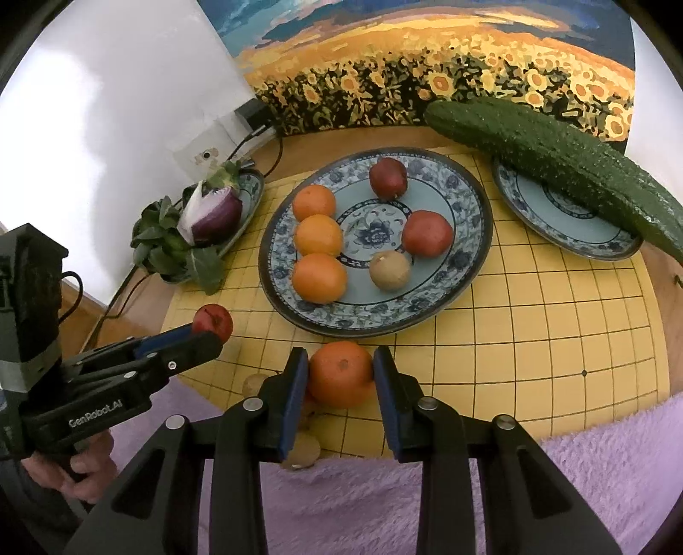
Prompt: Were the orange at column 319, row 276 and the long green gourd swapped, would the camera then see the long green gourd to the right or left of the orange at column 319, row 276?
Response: left

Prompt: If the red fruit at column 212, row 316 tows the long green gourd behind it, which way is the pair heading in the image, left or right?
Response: left

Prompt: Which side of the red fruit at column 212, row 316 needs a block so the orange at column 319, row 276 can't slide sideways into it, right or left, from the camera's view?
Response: right

